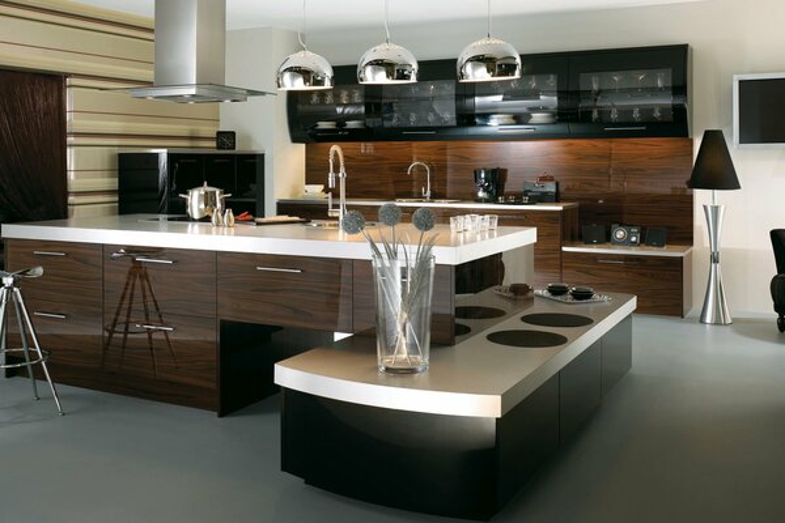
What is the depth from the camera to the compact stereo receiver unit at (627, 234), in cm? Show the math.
Edge pixels: (610, 234), (640, 234)
Actual span parallel to the image plane ~ 27.1 cm
Apparent span = 640 - 610 = 30 px
Focal length ~ 870 px
Depth = focal length * actual span / apparent span = 870 * 27.1 / 30 = 785.9 cm
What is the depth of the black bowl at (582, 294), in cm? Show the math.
Edge pixels: (569, 293), (594, 293)
Actual span parallel to the image plane ~ 15.6 cm
Apparent span = 594 - 569 = 25 px
Depth = focal length * actual span / apparent span = 870 * 15.6 / 25 = 542.9 cm
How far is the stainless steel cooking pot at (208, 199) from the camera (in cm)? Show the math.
Edge pixels: (186, 213), (230, 193)
Actual span parallel to the image plane ~ 29.1 cm
Apparent span = sqrt((230 - 186)**2 + (213 - 193)**2) = 48 px
Depth = focal length * actual span / apparent span = 870 * 29.1 / 48 = 527.4 cm
